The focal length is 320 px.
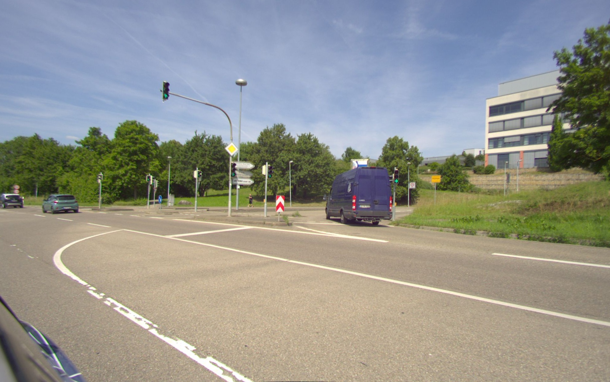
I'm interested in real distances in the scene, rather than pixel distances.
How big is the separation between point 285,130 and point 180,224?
40604mm

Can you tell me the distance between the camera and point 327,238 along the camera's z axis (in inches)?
409

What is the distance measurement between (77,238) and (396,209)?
1282 cm

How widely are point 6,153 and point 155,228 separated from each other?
8772 cm

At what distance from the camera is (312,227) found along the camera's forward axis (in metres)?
14.3

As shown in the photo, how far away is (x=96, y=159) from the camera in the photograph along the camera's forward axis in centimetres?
5210

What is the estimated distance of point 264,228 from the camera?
13.6 meters

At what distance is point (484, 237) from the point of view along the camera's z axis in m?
11.0

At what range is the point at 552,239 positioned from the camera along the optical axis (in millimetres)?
9562

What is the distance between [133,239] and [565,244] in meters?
13.3

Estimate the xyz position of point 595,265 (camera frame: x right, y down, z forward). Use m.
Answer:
(5.85, 1.46, 6.28)

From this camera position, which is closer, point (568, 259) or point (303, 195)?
point (568, 259)

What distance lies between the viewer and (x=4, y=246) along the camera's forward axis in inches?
369

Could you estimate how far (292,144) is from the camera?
53.8m

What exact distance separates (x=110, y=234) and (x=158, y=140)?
52.2 m

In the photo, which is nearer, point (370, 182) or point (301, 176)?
point (370, 182)

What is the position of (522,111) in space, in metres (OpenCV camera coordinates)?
(52.78, -18.01, 75.44)

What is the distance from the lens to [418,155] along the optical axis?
5031 centimetres

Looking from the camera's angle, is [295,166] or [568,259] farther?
[295,166]

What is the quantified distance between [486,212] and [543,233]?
1189 cm

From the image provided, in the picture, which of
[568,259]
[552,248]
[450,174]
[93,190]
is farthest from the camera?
[450,174]

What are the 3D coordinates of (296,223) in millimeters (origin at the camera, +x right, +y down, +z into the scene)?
(-176, 1724, 16495)

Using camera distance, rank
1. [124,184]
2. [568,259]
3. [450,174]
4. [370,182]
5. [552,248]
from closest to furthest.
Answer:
1. [568,259]
2. [552,248]
3. [370,182]
4. [124,184]
5. [450,174]
